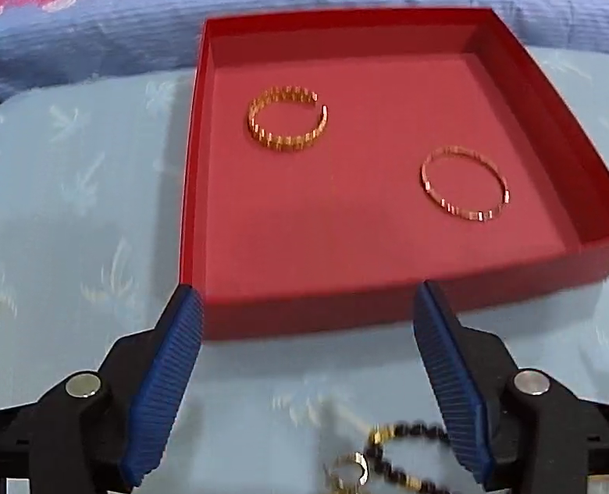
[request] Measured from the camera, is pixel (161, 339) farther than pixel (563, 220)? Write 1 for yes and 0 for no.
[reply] 0
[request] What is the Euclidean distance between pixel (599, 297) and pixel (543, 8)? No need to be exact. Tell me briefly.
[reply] About 0.31 m apart.
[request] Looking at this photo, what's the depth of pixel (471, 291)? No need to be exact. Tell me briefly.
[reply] Somewhere near 0.23 m.
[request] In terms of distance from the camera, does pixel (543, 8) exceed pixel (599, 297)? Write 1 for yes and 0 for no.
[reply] 1
